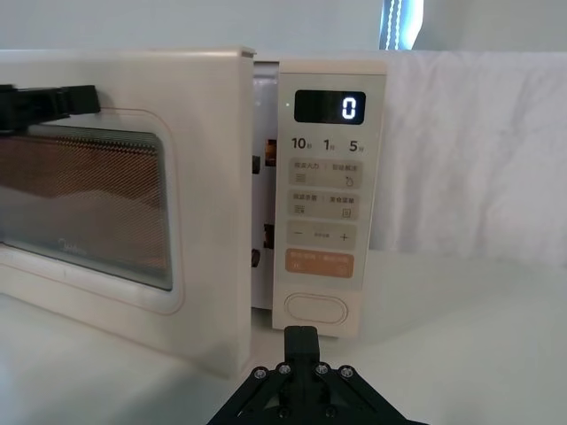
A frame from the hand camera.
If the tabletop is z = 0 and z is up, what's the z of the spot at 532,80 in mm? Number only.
256
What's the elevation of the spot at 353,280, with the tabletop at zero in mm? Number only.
75
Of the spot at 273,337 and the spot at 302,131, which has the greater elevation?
spot at 302,131
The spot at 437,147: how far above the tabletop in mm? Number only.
148
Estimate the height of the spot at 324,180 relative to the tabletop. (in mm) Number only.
160
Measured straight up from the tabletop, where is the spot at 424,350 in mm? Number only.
0
